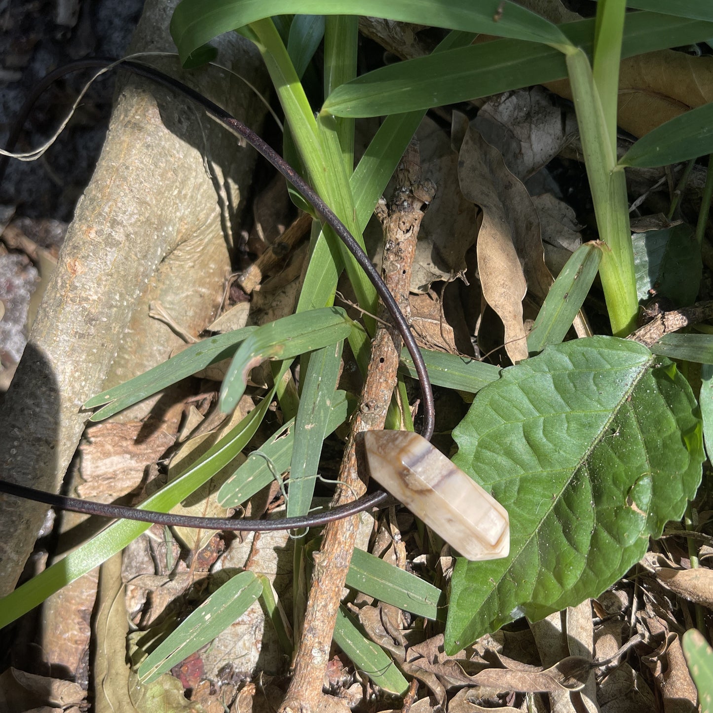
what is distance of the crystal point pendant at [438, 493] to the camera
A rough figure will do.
around 14 cm
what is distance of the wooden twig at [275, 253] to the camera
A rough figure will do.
around 18 cm
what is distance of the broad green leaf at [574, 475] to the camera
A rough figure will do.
around 14 cm
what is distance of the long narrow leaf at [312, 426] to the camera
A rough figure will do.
around 15 cm
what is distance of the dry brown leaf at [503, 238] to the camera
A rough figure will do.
around 16 cm
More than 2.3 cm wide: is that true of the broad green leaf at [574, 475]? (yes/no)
yes
